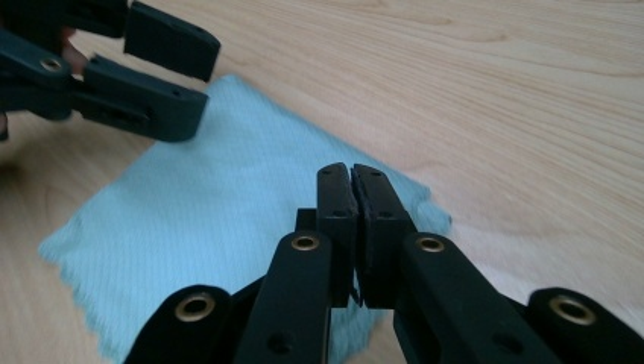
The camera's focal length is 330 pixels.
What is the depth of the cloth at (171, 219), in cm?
14.7
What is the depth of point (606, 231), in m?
0.116
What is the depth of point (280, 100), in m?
0.184
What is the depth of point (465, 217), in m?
0.128
